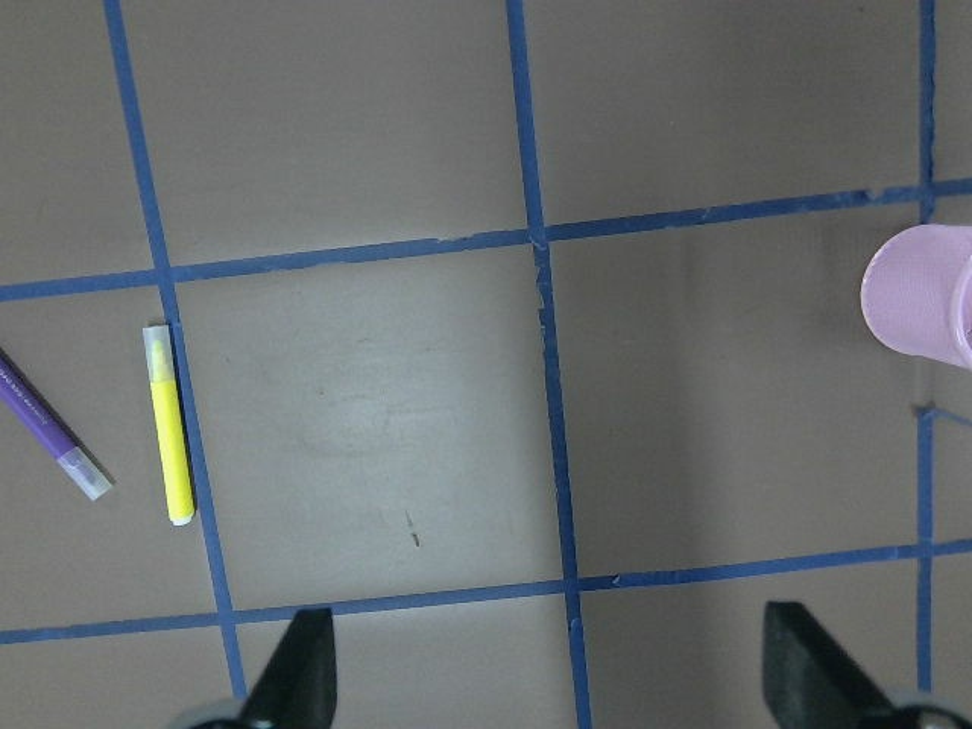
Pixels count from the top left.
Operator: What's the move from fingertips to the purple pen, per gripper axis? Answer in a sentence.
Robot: Move the gripper 317 mm to the left, 0 mm up and 296 mm forward.
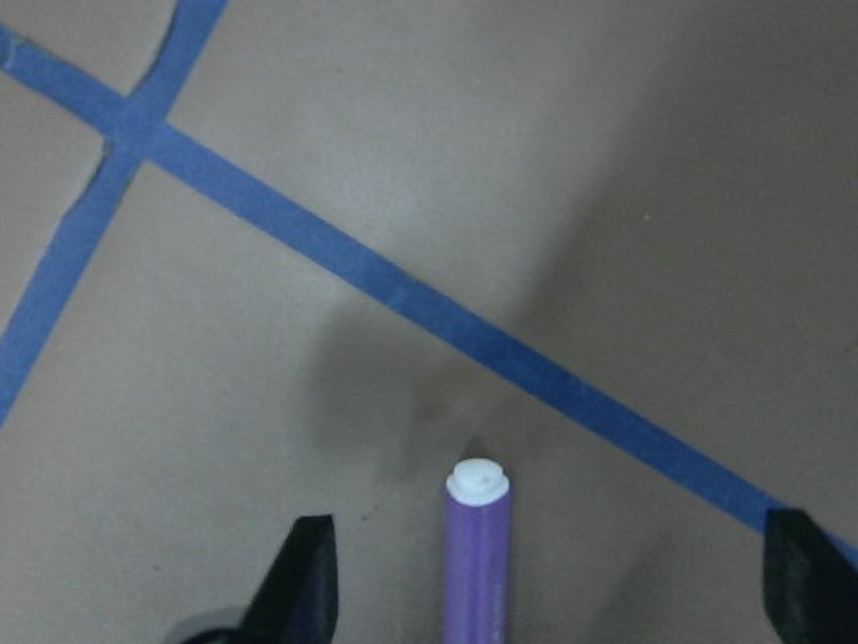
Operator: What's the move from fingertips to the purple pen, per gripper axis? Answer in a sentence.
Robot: Move the gripper 15 mm to the left, 1 mm up and 12 mm forward.
